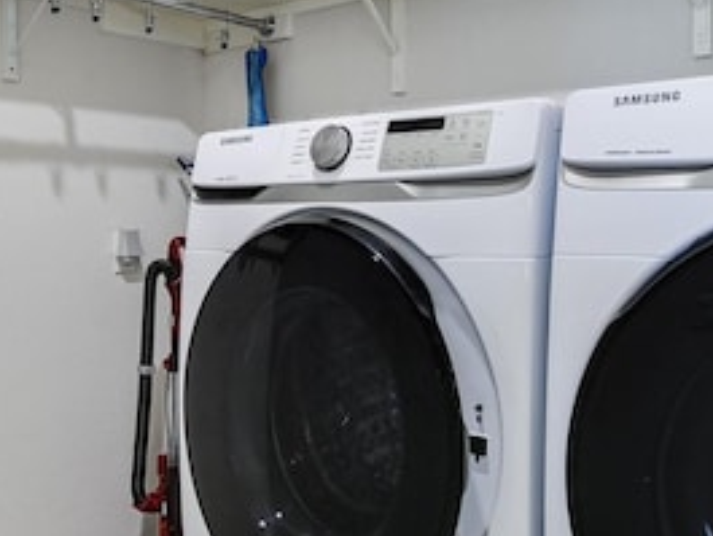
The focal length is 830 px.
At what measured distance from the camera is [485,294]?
107 centimetres

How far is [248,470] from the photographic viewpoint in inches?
53.1

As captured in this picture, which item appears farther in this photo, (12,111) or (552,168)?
(12,111)

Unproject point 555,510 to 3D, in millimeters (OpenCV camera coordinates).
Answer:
(244, 293, 998)

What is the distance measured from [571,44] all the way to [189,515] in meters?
1.29

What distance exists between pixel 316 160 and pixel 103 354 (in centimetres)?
144

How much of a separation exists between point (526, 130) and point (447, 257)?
195mm

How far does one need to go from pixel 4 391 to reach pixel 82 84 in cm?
87

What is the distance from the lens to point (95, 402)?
2.48 m

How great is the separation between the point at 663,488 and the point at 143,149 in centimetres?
202

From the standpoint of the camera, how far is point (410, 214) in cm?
115

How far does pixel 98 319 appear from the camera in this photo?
2.47m

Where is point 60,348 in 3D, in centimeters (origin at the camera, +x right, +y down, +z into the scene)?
(-81, 22, 239)

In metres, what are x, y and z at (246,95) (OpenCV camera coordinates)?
(-0.33, -0.53, 2.60)

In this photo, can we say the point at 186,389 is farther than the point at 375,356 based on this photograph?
Yes

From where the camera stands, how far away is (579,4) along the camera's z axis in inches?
72.8

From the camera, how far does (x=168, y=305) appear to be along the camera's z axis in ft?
8.54

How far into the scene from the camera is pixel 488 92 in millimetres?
2015

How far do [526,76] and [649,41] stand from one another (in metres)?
0.31

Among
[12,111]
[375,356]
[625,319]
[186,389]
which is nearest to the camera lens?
[625,319]

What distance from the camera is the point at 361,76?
230 cm

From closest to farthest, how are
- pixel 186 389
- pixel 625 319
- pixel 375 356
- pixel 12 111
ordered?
pixel 625 319, pixel 375 356, pixel 186 389, pixel 12 111

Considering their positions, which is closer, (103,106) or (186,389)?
(186,389)
